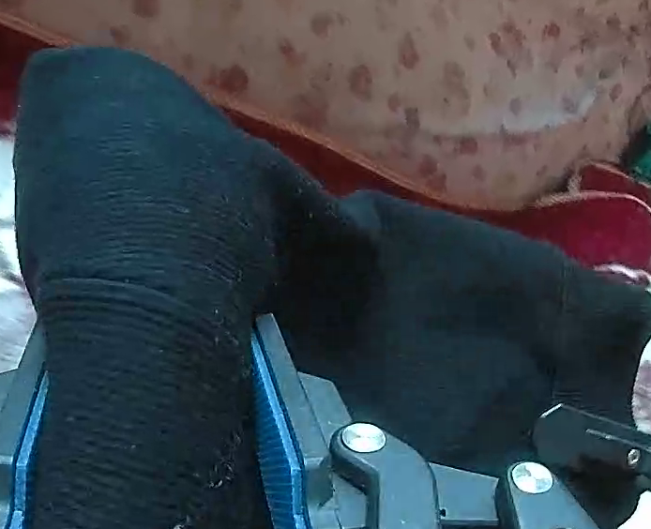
Does the point at (398, 117) appear deeper in the image than the point at (148, 465)? Answer yes or no.
yes

Could you check if the point at (326, 342) is closer to the camera than 0.1 meters? Answer yes or no.
no

Give me the depth of the point at (595, 130).
~0.677 meters

The point at (560, 425) — depth?
~0.189 meters

How far back from the lens is the point at (136, 408)?
~0.082 meters

depth of the point at (181, 238)
~0.100 meters

